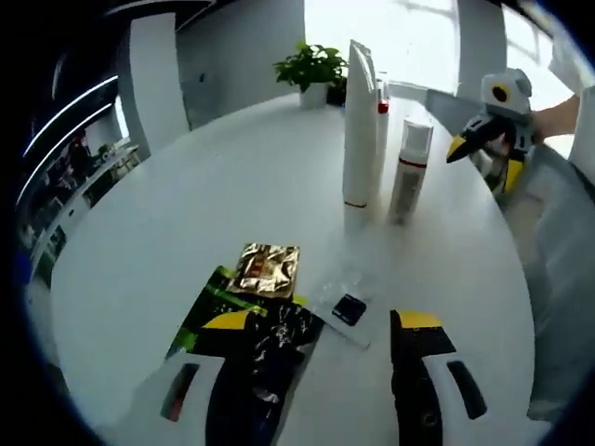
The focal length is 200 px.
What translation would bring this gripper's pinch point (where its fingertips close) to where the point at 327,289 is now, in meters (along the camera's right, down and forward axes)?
(0.012, 0.002, 0.041)

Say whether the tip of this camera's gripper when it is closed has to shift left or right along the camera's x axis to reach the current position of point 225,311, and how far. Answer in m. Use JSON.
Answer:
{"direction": "left", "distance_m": 0.078}

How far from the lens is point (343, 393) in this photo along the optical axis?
0.102 m

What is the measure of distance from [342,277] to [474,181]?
1.143 ft

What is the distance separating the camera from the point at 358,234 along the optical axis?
8.33 inches

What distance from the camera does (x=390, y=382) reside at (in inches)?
4.11

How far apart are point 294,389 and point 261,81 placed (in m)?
2.738

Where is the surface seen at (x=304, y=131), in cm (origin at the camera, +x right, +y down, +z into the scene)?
(-3.4, -26.9, 49.6)

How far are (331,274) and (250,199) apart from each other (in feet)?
0.546

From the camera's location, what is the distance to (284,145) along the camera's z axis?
1.381ft

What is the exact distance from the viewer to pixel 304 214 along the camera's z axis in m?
0.239

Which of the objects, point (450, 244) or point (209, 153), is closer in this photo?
point (450, 244)

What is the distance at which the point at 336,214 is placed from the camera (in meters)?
0.237

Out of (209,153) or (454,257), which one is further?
(209,153)

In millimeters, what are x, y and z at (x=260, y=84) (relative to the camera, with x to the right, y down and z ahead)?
(-709, -1830, 1915)

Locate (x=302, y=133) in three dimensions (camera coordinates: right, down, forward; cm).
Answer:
(-3.8, -25.6, 48.3)

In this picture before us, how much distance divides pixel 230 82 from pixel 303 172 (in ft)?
8.933

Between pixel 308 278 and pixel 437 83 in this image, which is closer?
pixel 308 278

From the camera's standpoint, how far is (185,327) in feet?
0.440

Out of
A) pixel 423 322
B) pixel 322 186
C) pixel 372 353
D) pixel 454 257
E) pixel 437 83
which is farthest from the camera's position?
pixel 437 83

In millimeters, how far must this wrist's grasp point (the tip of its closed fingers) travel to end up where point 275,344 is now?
46

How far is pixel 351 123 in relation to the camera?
13.4cm

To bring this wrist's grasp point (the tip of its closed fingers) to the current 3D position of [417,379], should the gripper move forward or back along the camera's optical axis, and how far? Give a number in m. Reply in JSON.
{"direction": "back", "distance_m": 0.071}

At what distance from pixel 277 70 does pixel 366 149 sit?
0.928 m

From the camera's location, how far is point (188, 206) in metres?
0.271

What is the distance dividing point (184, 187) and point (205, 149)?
0.233 meters

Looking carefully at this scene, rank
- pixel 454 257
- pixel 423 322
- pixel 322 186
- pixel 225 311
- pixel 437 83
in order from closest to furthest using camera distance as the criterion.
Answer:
pixel 423 322
pixel 225 311
pixel 454 257
pixel 322 186
pixel 437 83
